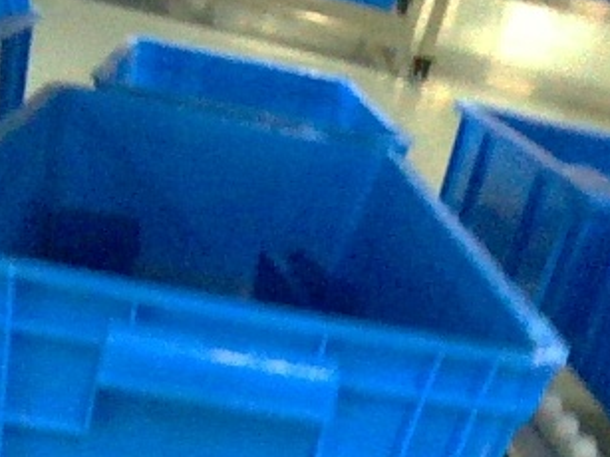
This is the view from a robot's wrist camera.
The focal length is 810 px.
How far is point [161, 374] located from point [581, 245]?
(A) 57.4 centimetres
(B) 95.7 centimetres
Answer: A
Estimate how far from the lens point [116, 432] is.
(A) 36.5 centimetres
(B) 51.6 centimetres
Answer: A
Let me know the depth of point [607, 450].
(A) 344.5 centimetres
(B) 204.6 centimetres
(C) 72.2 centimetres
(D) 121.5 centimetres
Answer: C
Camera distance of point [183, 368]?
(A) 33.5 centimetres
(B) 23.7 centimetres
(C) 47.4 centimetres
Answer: A
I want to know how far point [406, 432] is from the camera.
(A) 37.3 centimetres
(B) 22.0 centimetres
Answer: A
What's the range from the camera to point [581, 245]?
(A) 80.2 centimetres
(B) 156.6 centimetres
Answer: A
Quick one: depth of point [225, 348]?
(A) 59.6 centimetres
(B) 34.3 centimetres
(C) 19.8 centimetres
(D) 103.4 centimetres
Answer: B
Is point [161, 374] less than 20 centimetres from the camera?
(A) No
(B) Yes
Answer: A
